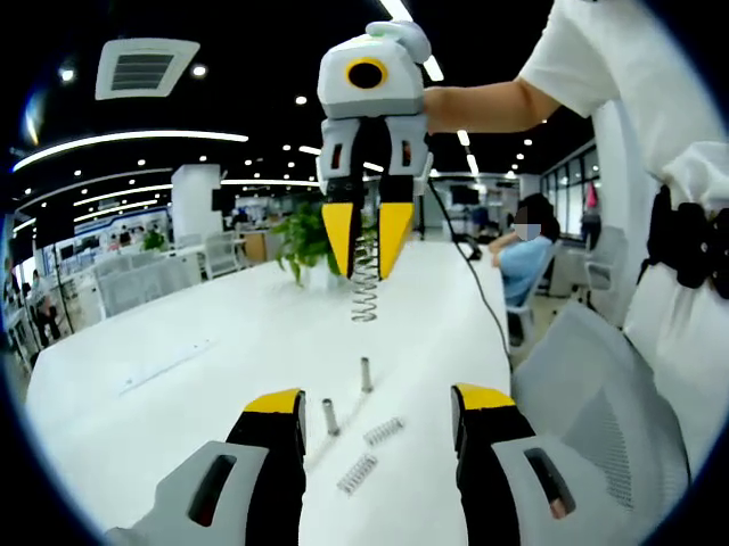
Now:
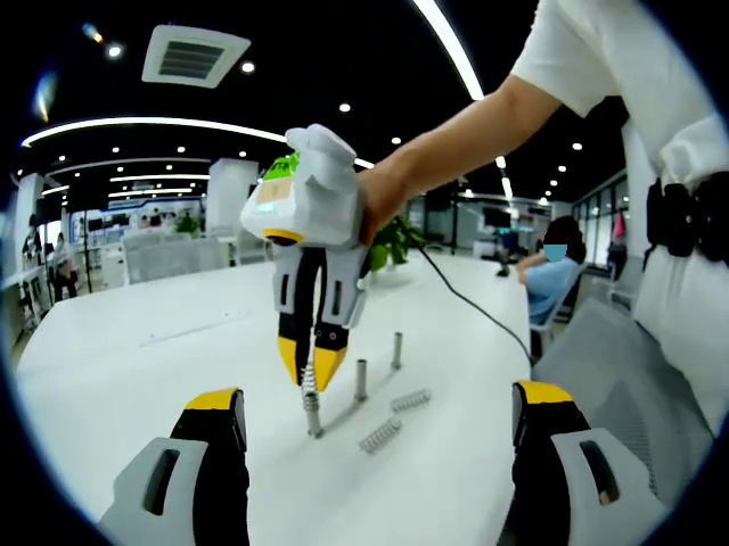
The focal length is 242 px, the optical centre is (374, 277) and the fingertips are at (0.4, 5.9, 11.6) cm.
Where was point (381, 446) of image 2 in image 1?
[359, 483]
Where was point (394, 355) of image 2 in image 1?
[363, 380]
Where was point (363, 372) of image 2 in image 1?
[331, 411]
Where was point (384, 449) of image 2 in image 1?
[362, 487]
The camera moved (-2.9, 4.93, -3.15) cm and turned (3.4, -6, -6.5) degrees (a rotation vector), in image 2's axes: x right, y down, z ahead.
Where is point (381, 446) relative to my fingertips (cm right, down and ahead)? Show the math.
In image 1: (359, 483)
Lens distortion: too large to triangulate
Estimated depth: about 20.3 cm
Right of the camera: about 0.8 cm
Down from the camera: about 17.2 cm
Offset = (right, down, depth) - fingertips = (0.8, 17.2, 20.3) - (0.4, 5.9, 11.6) = (0.4, 11.3, 8.7) cm
Is that point where the fingertips would close? no
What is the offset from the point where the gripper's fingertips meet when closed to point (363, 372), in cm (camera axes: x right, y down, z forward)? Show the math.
In image 1: (331, 411)
Lens distortion: too large to triangulate
Estimated depth: about 26.6 cm
Right of the camera: about -1.2 cm
Down from the camera: about 11.0 cm
Offset = (right, down, depth) - fingertips = (-1.2, 11.0, 26.6) - (0.4, 5.9, 11.6) = (-1.6, 5.1, 15.0) cm
Is that point where the fingertips would close? no
